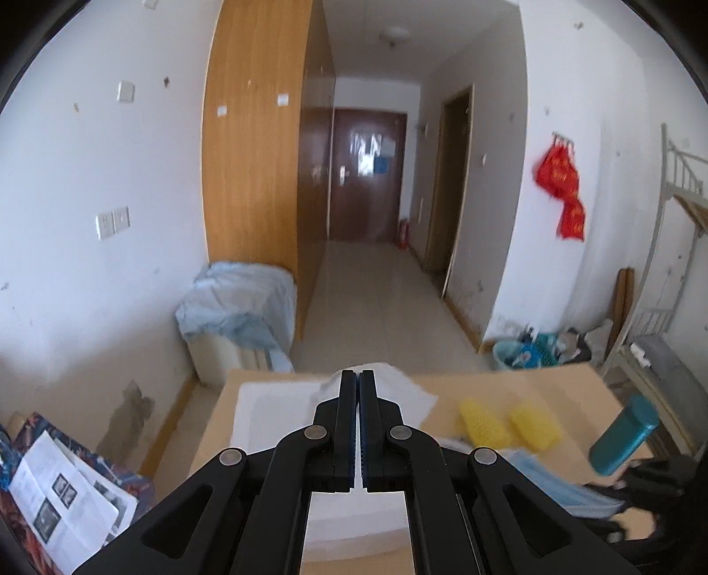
Q: I need to know: is the point at (171, 242) over 200 centimeters from the camera?
A: nope
Q: Find the table and give the pixel.
A: (509, 388)
Q: Tell me how far into the scene the blue basin sits, measured from the camera.
A: about 159 centimeters
